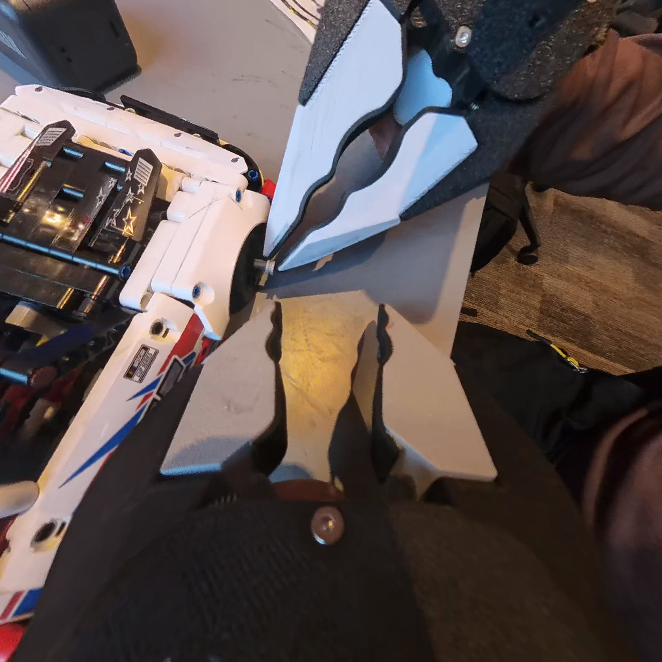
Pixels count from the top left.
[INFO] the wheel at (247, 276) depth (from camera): 13.8 cm
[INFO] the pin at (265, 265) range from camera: 14.1 cm
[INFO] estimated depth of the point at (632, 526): 17.7 cm
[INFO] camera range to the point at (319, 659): 3.7 cm
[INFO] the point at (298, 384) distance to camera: 15.1 cm
